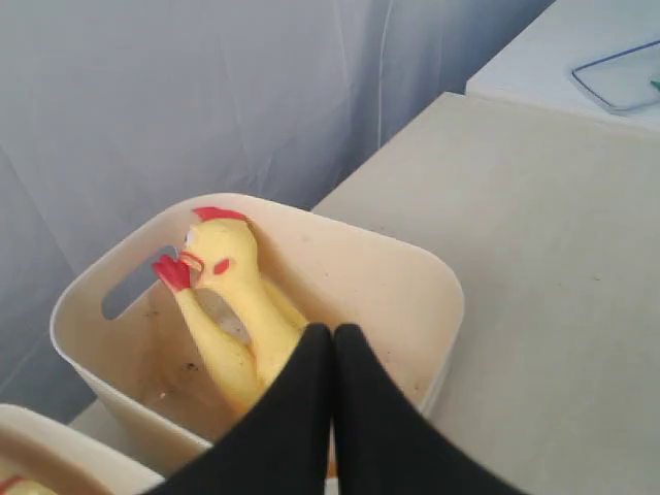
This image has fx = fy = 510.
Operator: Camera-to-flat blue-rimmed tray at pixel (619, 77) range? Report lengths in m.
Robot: 0.797 m.
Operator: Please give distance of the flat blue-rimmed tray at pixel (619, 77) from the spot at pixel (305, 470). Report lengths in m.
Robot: 0.901 m.
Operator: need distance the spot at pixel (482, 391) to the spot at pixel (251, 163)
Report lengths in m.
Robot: 0.409 m.
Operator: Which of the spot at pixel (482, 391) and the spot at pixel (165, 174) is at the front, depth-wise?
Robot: The spot at pixel (482, 391).
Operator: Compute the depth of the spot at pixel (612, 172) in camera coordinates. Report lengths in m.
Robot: 0.642 m.
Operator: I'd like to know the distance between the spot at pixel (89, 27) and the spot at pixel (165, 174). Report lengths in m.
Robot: 0.178 m.
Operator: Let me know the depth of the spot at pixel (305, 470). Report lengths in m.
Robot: 0.064 m.
